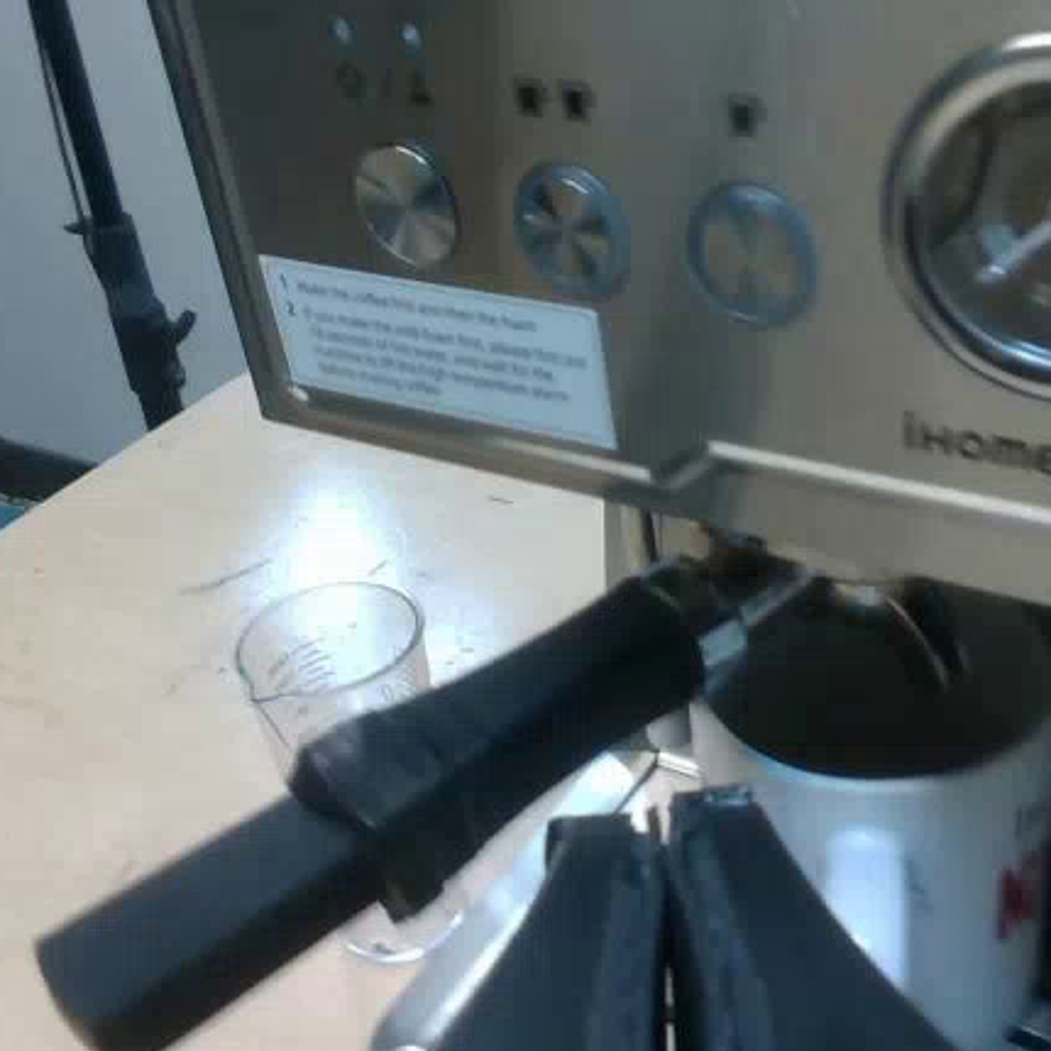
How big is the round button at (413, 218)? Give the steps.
Real size ≈ 2.0 cm
Opposite edges: (378, 147), (436, 263)
Size in the image = √((436 − 378)² + (263 − 147)²) = 130 px
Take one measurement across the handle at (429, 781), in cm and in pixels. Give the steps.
Real size ≈ 12.5 cm
Opposite edges: (71, 1021), (710, 595)
Size in the image = √((710 − 71)² + (1021 − 595)²) = 768 px
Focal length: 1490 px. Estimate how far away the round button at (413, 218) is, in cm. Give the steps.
Depth = focal length × real size / size in the image = 1490 × 2.0 / 130 = 22.9 cm
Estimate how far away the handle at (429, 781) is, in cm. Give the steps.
Depth = focal length × real size / size in the image = 1490 × 12.5 / 768 = 24.3 cm
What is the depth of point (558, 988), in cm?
8.5
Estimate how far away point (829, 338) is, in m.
0.21
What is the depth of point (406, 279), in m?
0.25
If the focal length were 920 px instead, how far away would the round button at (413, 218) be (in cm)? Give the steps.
Depth = focal length × real size / size in the image = 920 × 2.0 / 130 = 14.2 cm
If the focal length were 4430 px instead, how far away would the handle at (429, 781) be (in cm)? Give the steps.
Depth = focal length × real size / size in the image = 4430 × 12.5 / 768 = 72.1 cm
